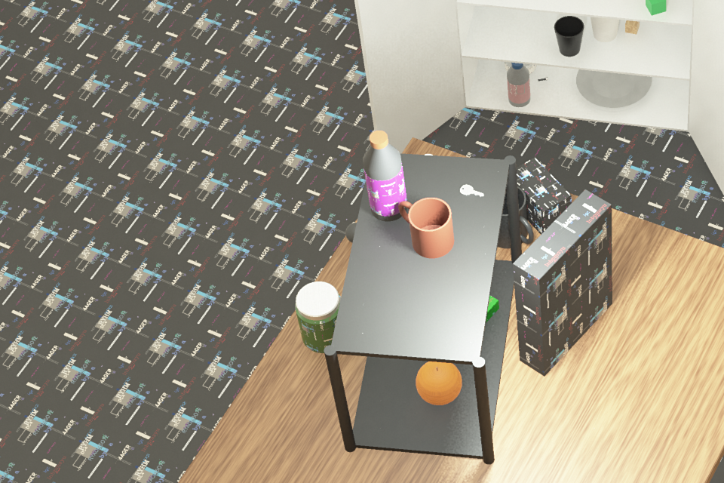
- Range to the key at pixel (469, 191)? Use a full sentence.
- From the look of it, the key at pixel (469, 191) is 3.38 metres from the camera.
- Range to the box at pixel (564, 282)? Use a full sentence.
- From the look of it, the box at pixel (564, 282) is 3.35 metres from the camera.
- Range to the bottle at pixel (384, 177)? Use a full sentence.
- From the look of it, the bottle at pixel (384, 177) is 3.26 metres from the camera.
